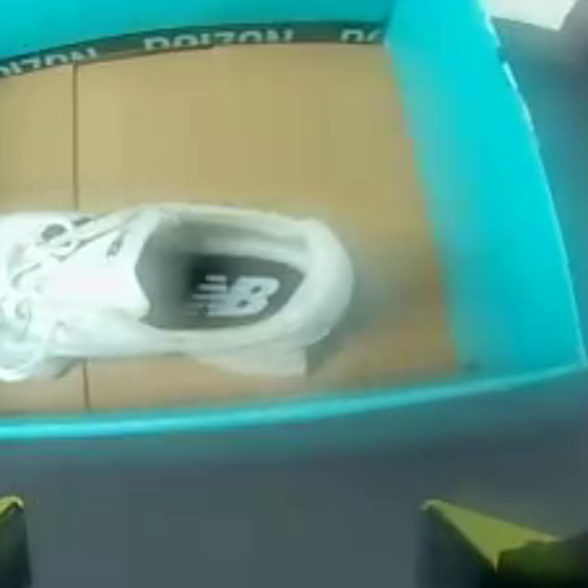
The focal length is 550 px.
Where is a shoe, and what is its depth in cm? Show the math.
Pixel: (19, 297)
Edge pixels: (125, 212), (128, 355)
Size in the image = sqrt((128 - 125)^2 + (355 - 212)^2) = 143 px
Actual size: about 7.1 cm
Distance from the camera = focal length * actual size / size in the image = 550 * 7.1 / 143 = 27.3 cm
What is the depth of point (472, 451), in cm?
35.5
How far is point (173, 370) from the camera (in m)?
0.363
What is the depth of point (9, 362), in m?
0.289
